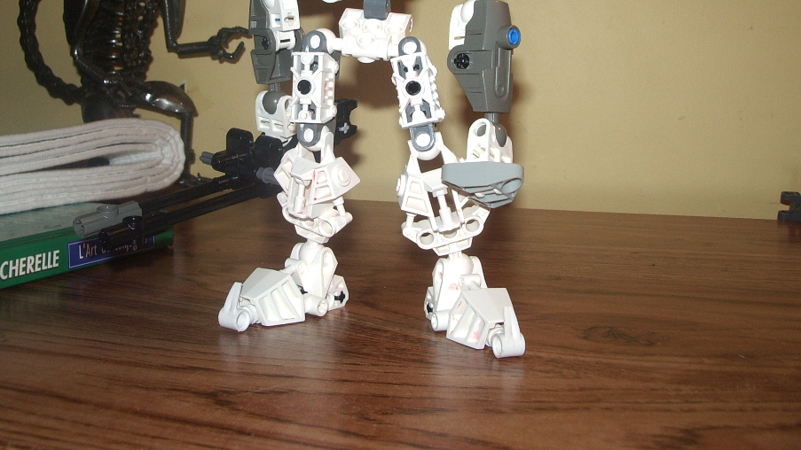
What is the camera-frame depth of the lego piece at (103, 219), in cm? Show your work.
Opposite edges: (73, 228), (138, 203)
Physical size parallel to the image plane ≈ 2.4 cm
Size in pixels = √((138 − 73)² + (228 − 203)²) = 70 px
Focal length ≈ 920 px
Depth = focal length × physical size ÷ size in pixels = 920 × 2.4 ÷ 70 = 31.5 cm
